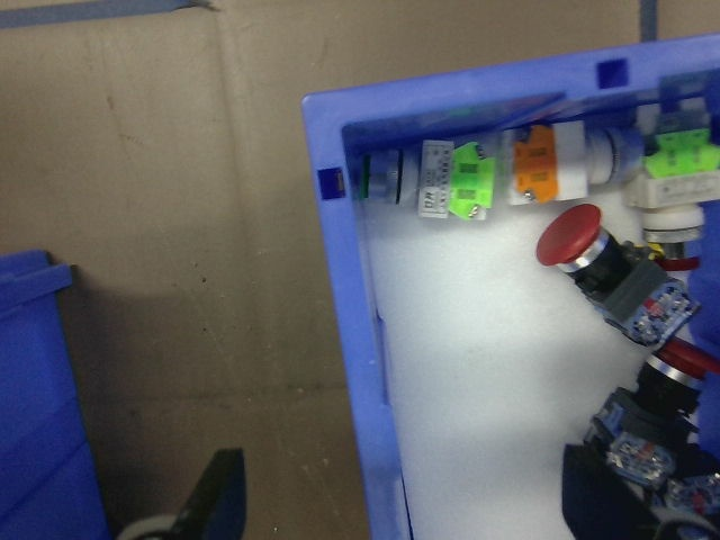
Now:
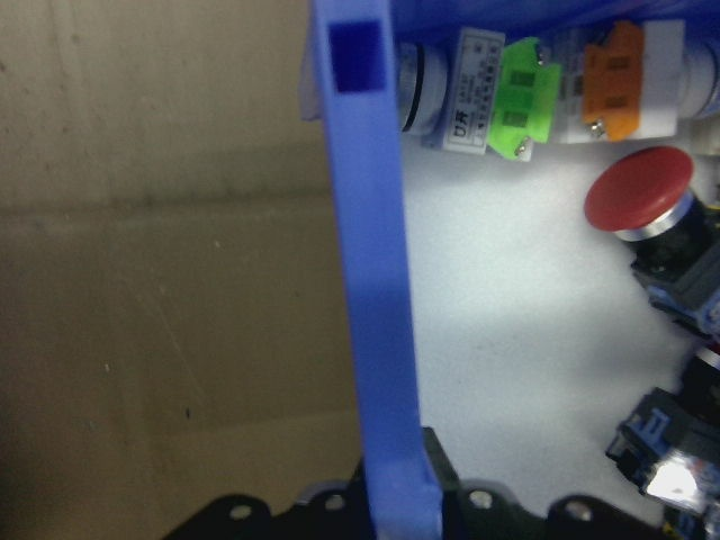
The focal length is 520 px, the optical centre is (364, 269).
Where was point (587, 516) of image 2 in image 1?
on the gripper
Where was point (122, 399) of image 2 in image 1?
out of view
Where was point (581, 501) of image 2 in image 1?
on the gripper
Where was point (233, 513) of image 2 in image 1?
on the gripper
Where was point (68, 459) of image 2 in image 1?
out of view
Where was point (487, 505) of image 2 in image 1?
on the gripper
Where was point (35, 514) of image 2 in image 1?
out of view
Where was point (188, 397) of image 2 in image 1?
out of view
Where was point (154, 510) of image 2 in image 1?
out of view
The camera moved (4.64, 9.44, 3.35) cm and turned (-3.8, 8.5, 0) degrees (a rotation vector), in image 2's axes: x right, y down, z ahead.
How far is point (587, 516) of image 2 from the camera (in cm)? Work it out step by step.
Same point in image 1: it moves with the camera, so can't triangulate
Depth ≈ 10.5 cm
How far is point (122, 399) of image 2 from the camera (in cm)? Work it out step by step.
Same point in image 1: out of view, so can't triangulate
Depth ≈ 31.2 cm
